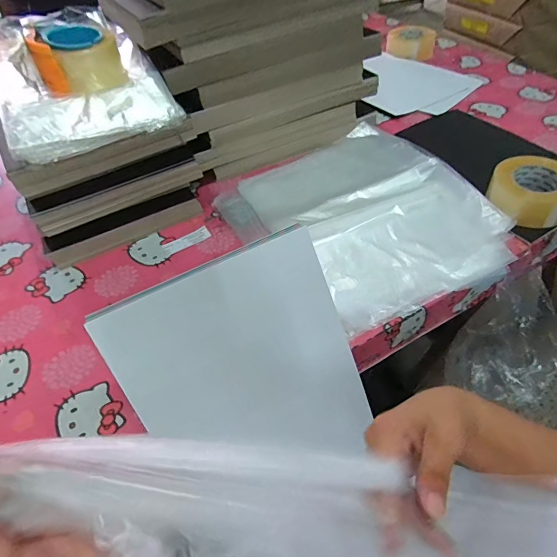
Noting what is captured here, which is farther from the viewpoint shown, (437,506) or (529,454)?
(529,454)

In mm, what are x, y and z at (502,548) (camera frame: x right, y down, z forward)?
(152, 183, 238)

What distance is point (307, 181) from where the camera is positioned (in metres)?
0.728

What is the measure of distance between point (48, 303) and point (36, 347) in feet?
0.264

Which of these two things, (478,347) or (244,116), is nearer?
(244,116)

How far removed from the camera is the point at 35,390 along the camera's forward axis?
0.505m

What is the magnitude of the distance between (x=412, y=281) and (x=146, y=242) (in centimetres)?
44.6

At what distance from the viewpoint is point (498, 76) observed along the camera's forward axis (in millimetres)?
988

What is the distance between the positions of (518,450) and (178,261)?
1.730 feet

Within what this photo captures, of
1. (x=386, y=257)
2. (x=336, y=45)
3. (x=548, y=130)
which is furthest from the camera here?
(x=548, y=130)

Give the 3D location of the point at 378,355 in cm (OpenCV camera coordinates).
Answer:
(15.1, 11.5, 55.2)

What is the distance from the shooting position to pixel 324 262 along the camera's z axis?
23.57 inches

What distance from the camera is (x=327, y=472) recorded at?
0.414m

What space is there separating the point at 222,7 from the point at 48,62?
26.4 centimetres

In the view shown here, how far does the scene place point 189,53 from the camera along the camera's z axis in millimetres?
622

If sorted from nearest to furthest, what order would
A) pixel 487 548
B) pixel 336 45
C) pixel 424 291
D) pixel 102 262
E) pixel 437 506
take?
pixel 437 506 < pixel 487 548 < pixel 424 291 < pixel 102 262 < pixel 336 45

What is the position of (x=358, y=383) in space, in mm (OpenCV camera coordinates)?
(105, 138, 481)

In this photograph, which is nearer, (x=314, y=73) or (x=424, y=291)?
(x=424, y=291)

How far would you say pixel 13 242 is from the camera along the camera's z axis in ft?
2.303

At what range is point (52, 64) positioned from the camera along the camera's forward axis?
22.23 inches

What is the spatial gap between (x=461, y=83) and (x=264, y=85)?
549 millimetres

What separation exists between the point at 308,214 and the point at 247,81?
10.91 inches

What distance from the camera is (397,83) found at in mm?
1024
